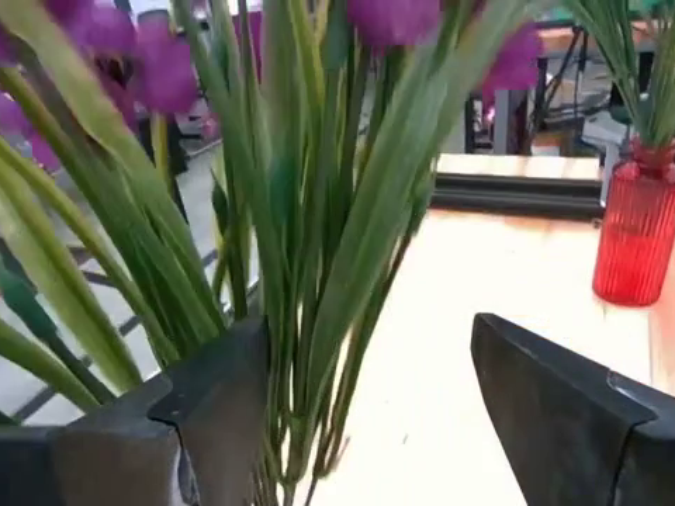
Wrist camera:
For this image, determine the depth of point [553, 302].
40.0cm
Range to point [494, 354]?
9.4cm
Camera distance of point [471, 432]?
30.4cm
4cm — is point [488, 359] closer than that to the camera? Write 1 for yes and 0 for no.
0
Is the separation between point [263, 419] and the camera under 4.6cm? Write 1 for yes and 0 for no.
0
